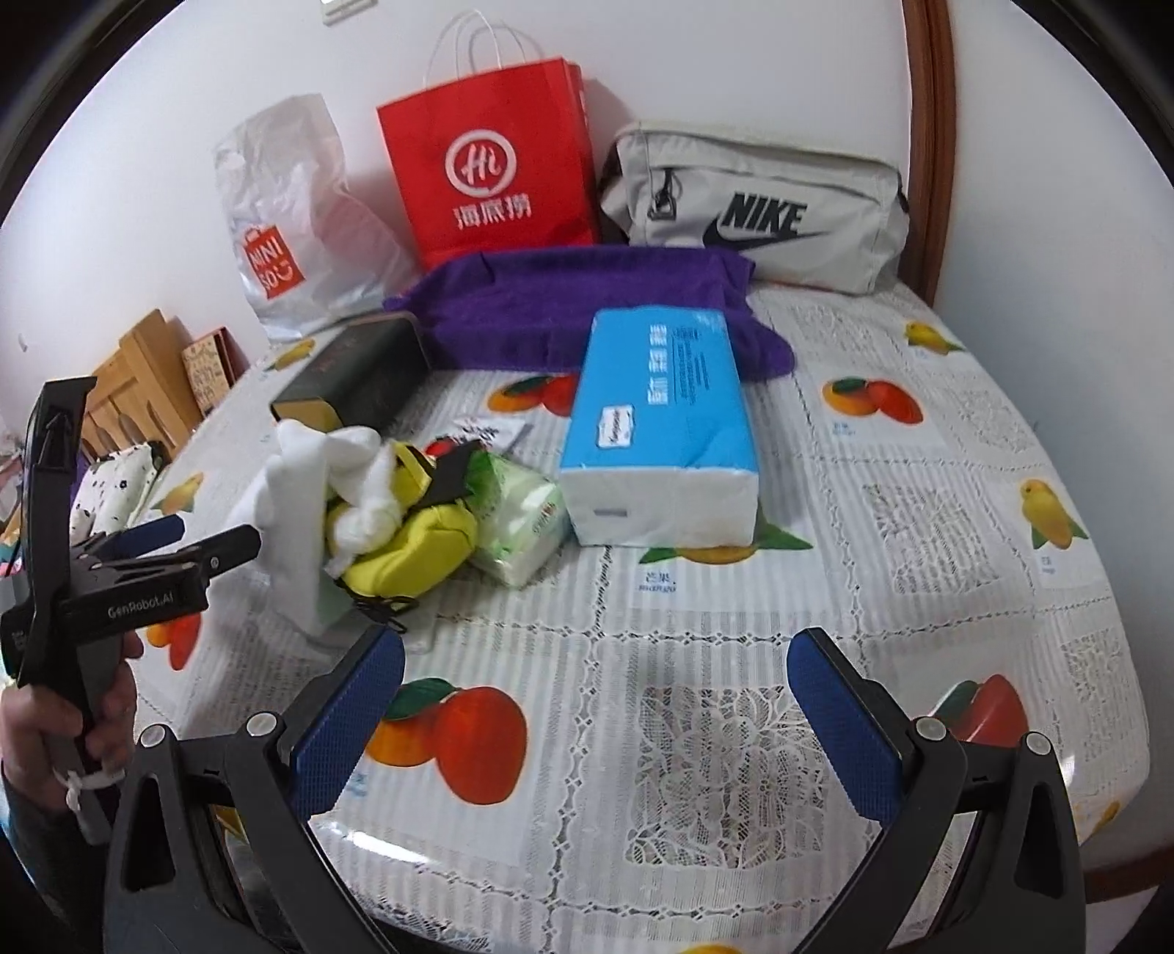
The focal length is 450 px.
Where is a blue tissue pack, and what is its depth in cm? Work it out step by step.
Pixel: (658, 455)
Opposite edges: (569, 427), (749, 427)
Size in pixels = 749 − 569 = 180 px
Real size ≈ 8.2 cm
Distance = focal length × real size ÷ size in pixels = 450 × 8.2 ÷ 180 = 20.5 cm
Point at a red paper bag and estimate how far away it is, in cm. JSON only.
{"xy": [491, 153], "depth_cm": 39.0}
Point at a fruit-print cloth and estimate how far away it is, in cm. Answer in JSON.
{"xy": [674, 813], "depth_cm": 13.8}
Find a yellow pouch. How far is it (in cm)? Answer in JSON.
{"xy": [434, 541], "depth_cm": 18.3}
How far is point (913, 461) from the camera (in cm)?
24.1
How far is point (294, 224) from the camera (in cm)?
36.1
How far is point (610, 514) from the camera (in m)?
0.209
